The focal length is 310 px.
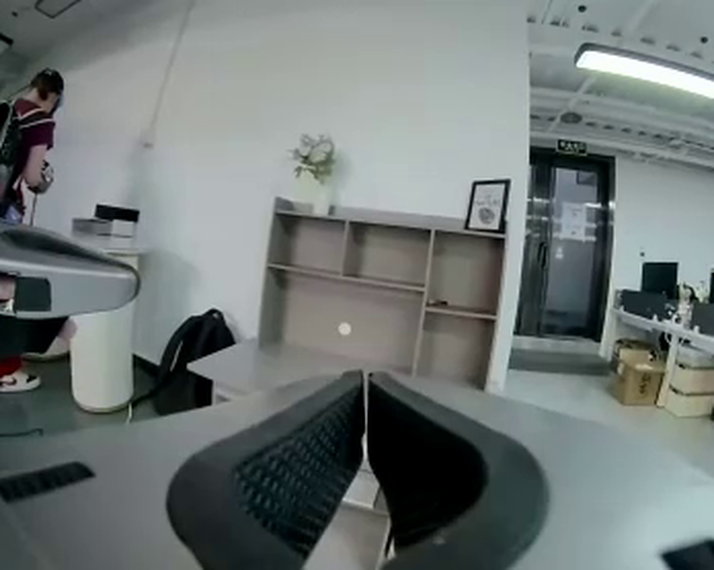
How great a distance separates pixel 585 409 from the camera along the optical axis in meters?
2.431

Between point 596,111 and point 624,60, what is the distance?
4.369 ft

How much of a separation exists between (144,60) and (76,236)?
1.327 metres

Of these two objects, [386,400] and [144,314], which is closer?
[386,400]

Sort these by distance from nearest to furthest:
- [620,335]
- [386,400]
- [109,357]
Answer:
[386,400]
[109,357]
[620,335]

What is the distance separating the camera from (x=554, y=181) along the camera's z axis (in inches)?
134.30

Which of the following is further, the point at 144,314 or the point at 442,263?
the point at 144,314

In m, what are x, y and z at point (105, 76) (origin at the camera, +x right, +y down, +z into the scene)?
(-2.016, -1.516, 1.657)

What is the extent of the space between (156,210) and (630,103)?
398.3 cm

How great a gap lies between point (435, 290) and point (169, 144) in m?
1.655

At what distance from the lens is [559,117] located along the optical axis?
2.428 m

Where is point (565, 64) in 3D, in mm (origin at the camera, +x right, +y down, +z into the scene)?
(1816, -1803, 1878)

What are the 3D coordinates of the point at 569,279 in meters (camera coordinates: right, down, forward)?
(2.710, 0.031, 3.511)

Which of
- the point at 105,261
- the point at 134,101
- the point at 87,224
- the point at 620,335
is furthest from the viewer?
the point at 620,335

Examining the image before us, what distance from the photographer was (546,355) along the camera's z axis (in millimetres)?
3488

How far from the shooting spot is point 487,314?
3.509ft

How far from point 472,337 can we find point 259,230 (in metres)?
1.043

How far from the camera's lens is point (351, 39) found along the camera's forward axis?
1186 millimetres

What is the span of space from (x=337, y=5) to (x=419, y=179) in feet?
3.513

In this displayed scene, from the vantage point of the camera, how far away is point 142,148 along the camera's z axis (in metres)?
1.564

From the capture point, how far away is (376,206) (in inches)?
49.09

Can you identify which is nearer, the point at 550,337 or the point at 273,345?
the point at 273,345

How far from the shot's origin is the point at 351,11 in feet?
3.829
